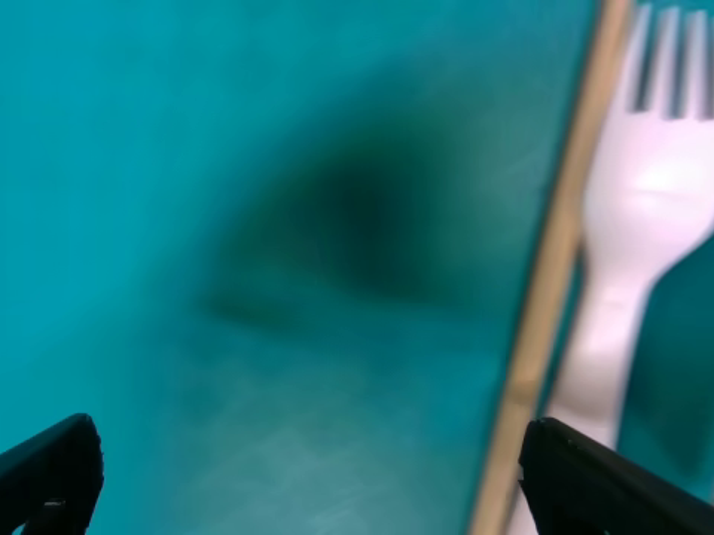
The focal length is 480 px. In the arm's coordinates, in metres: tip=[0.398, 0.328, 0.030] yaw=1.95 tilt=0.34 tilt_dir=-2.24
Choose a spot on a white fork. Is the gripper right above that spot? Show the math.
White fork: pixel (664, 170)
Spot straight below the gripper: (332, 382)
Error right in the image ≈ 0.070 m
Error up in the image ≈ 0.054 m
Image right, in the arm's axes = (cos(yaw), sin(yaw)) = (cos(1.95), sin(1.95)) = (-0.370, 0.929)
Image up, in the arm's axes = (-sin(yaw), cos(yaw)) = (-0.929, -0.370)
Move = error right · image right + error up · image up = 0.070 · (-0.370, 0.929) + 0.054 · (-0.929, -0.370) = (-0.076, 0.045) m
New position = tip + move = (0.398, 0.328) + (-0.076, 0.045) = (0.322, 0.373) m
Length of the move = √((-0.076)² + 0.045²) = 0.088 m
Lined up (within 0.02 m)? 0.088 ≥ 0.02, so no
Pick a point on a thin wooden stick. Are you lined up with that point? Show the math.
Thin wooden stick: pixel (542, 314)
Spot straight below the gripper: (332, 382)
Error right in the image ≈ 0.049 m
Error up in the image ≈ 0.021 m
Image right, in the arm's axes = (cos(yaw), sin(yaw)) = (cos(1.95), sin(1.95)) = (-0.370, 0.929)
Image up, in the arm's axes = (-sin(yaw), cos(yaw)) = (-0.929, -0.370)
Move = error right · image right + error up · image up = 0.049 · (-0.370, 0.929) + 0.021 · (-0.929, -0.370) = (-0.038, 0.038) m
New position = tip + move = (0.398, 0.328) + (-0.038, 0.038) = (0.360, 0.366) m
Length of the move = √((-0.038)² + 0.038²) = 0.054 m
Lined up (within 0.02 m)? 0.054 ≥ 0.02, so no
